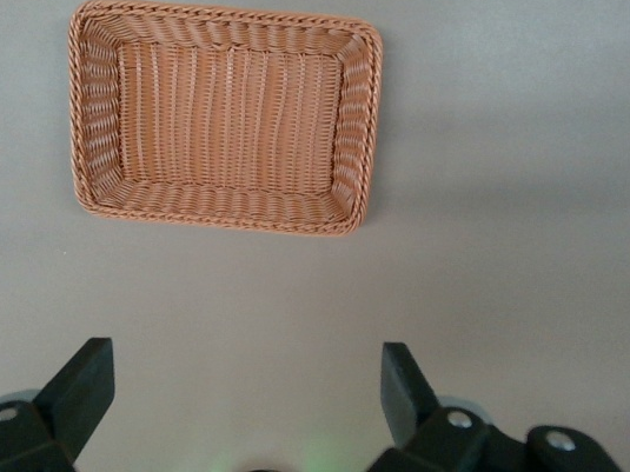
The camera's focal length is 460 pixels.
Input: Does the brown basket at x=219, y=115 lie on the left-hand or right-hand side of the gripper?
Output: Left.
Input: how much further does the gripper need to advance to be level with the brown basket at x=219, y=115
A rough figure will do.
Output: ~41 centimetres.
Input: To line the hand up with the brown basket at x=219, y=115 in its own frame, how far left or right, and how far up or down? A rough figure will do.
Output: 6 centimetres to the left, then 12 centimetres up.
